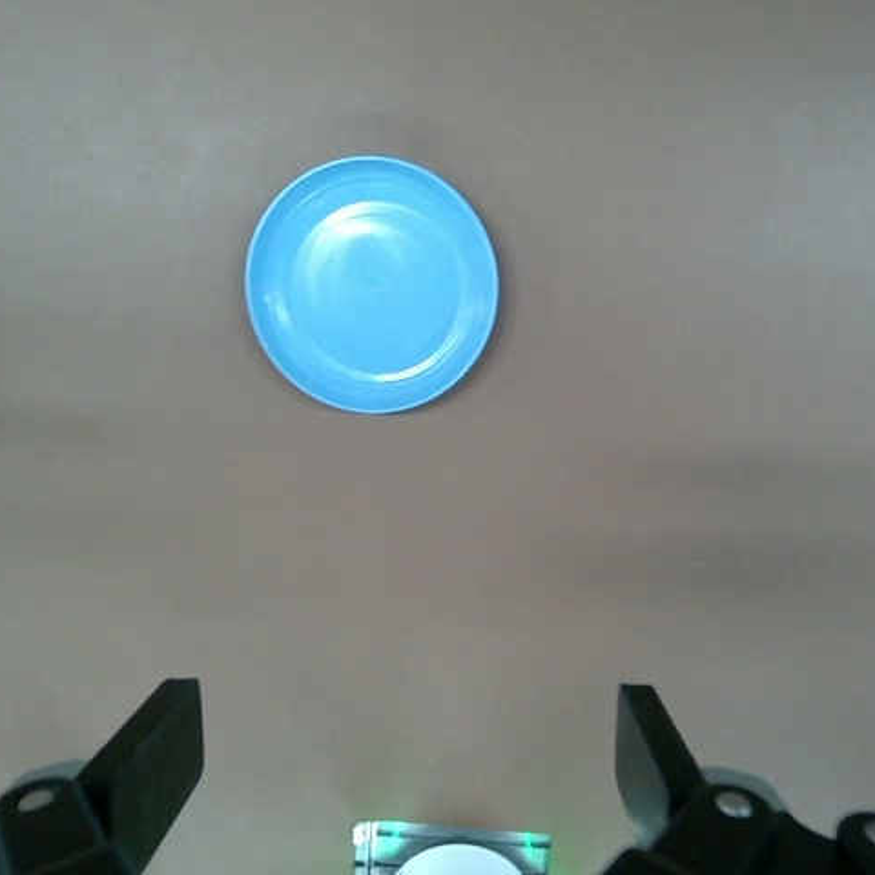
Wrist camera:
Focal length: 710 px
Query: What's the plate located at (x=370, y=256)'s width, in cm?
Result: About 19.9cm
